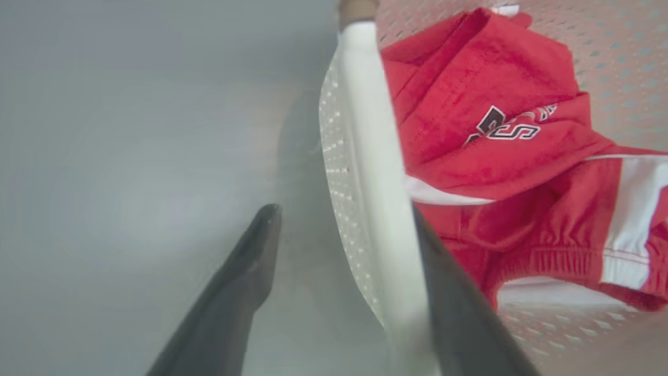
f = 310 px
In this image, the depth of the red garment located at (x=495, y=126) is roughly 184 mm.
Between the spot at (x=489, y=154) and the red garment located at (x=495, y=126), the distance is 24 mm.
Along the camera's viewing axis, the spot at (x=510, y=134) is 171 mm out.
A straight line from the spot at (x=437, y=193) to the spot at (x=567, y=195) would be 67 mm long.
